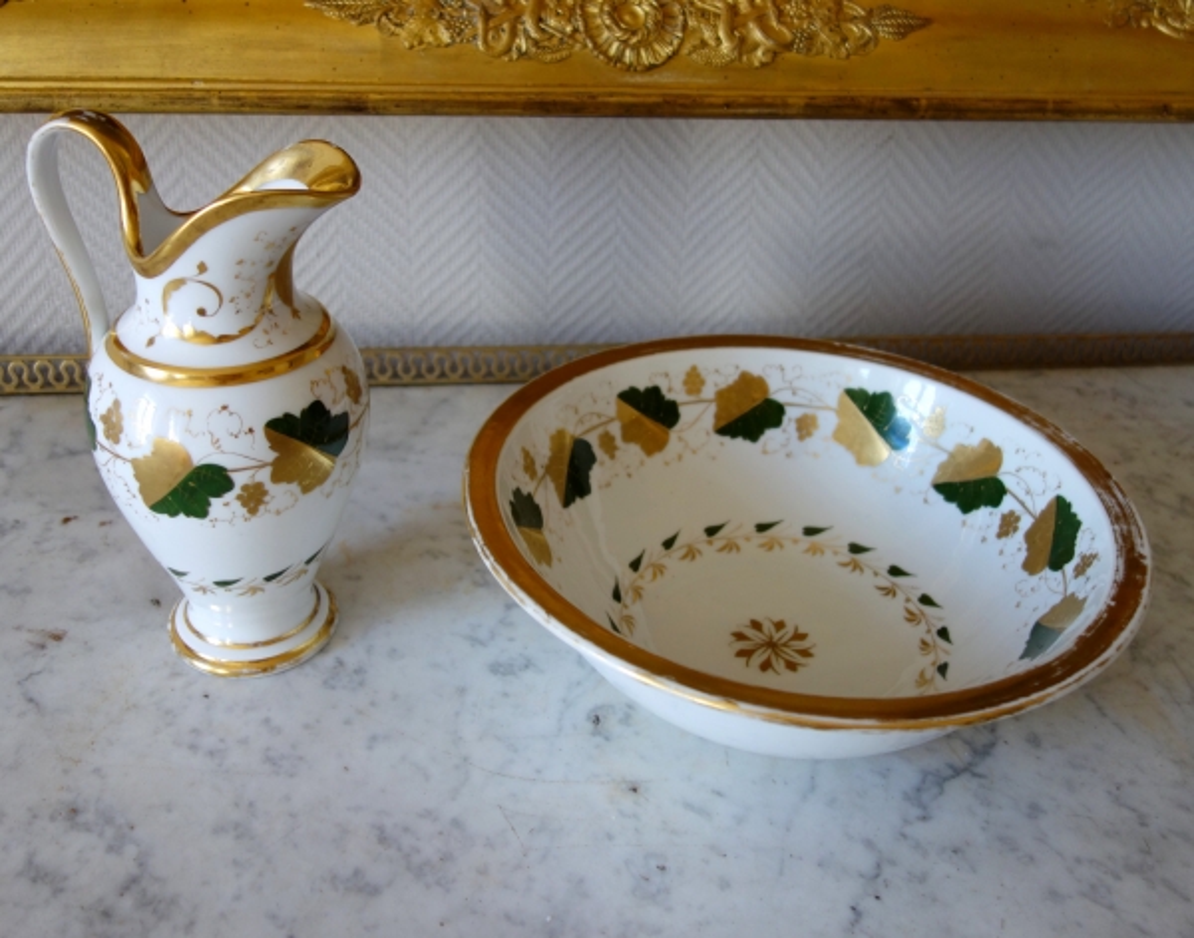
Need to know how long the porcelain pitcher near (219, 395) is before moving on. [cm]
I make the porcelain pitcher near (219, 395) about 25.5 centimeters.
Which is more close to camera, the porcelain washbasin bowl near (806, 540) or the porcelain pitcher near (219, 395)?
The porcelain pitcher is closest.
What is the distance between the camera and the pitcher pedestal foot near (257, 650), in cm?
That's 78.3 centimeters.
